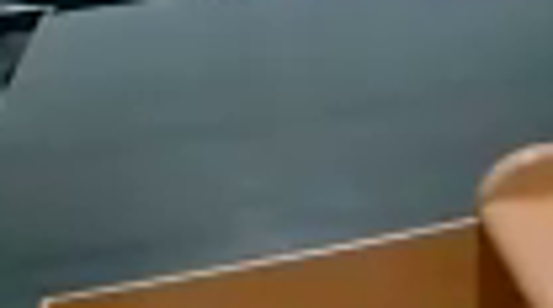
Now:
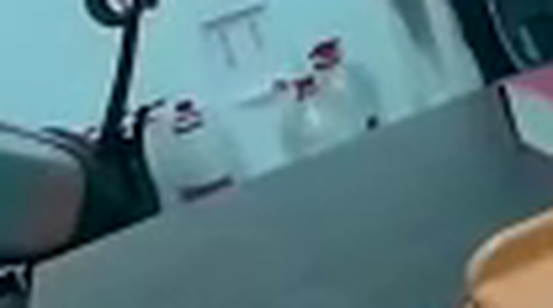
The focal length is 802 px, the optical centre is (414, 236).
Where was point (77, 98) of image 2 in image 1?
out of view
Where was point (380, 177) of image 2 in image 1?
[426, 27]
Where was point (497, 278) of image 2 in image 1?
[515, 198]
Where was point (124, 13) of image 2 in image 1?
out of view
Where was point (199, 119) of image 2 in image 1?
out of view
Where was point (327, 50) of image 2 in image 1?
out of view
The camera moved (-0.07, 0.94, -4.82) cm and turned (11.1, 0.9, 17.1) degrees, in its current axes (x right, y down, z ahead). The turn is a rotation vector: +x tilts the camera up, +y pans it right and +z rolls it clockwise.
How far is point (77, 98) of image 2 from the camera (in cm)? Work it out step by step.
Same point in image 1: out of view, so can't triangulate
Depth ≈ 280.9 cm
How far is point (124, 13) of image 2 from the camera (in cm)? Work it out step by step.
Same point in image 1: out of view, so can't triangulate
Depth ≈ 213.2 cm
